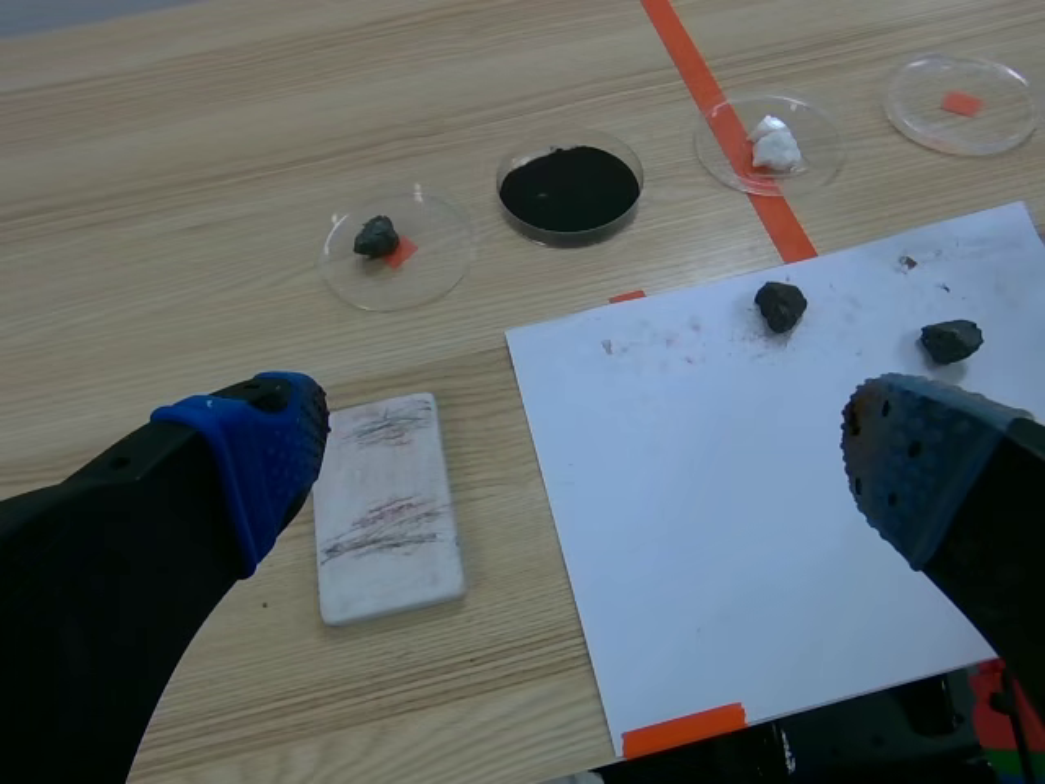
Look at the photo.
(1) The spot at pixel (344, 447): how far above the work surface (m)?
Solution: Its height is 0.015 m.
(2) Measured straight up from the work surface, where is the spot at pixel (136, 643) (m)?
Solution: Its height is 0.213 m.
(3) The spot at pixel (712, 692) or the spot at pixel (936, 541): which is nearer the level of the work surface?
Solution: The spot at pixel (712, 692) is lower.
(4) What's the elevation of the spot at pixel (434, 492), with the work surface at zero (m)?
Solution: It's 0.015 m up.
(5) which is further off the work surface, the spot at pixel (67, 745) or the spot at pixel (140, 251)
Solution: It's the spot at pixel (67, 745).
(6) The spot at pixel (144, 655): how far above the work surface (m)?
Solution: It's 0.211 m up.
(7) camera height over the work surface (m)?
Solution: The camera is at 0.289 m.
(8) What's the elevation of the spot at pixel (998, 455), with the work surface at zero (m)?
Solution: Its height is 0.215 m.
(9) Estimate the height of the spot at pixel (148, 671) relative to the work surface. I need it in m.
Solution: Its height is 0.209 m.
